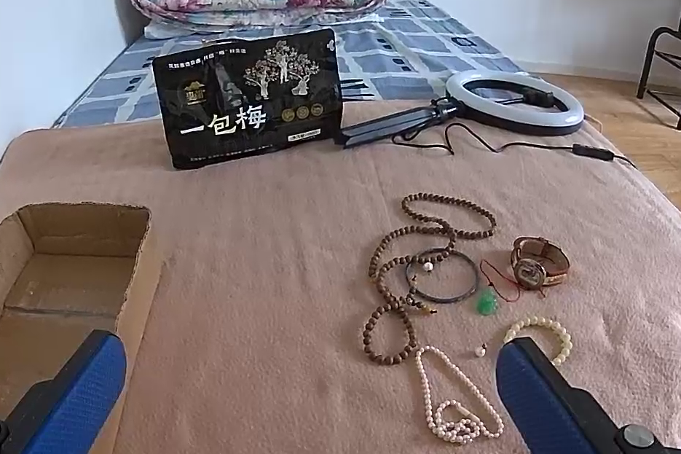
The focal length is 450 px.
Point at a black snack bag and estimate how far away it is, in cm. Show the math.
Location: (229, 97)
Edges: (162, 114), (338, 76)
Span in the image = √((338 − 162)² + (114 − 76)²) = 180 px
True span ≈ 23.3 cm
Distance from the camera = focal length × true span ÷ span in the image = 450 × 23.3 ÷ 180 = 58.2 cm
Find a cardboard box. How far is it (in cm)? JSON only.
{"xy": [59, 271], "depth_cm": 40.2}
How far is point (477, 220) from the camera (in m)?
0.465
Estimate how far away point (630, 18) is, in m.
1.631
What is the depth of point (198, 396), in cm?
30.8
